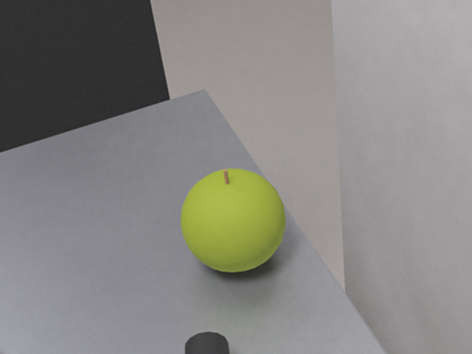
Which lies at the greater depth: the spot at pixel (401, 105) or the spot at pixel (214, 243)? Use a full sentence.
Of the spot at pixel (401, 105) and the spot at pixel (214, 243), the more distant from the viewpoint is the spot at pixel (401, 105).
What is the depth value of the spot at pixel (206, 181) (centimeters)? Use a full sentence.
The spot at pixel (206, 181) lies at roughly 50.3 centimetres from the camera.
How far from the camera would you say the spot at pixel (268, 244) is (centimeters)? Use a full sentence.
The spot at pixel (268, 244) is at a depth of 49.4 centimetres.
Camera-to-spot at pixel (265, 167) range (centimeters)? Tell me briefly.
The spot at pixel (265, 167) sits 191.7 centimetres from the camera.
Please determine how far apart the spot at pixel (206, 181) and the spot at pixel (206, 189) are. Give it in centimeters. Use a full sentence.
The direct distance between the spot at pixel (206, 181) and the spot at pixel (206, 189) works out to 0.9 centimetres.
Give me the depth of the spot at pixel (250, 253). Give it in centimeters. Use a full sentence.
Seen from the camera, the spot at pixel (250, 253) lies at a depth of 49.0 centimetres.
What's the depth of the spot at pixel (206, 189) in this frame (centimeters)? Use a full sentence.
The range from the camera to the spot at pixel (206, 189) is 49.5 centimetres.
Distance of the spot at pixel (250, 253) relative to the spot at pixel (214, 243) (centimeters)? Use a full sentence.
Measured in 3D, the distance from the spot at pixel (214, 243) to the spot at pixel (250, 253) is 2.2 centimetres.
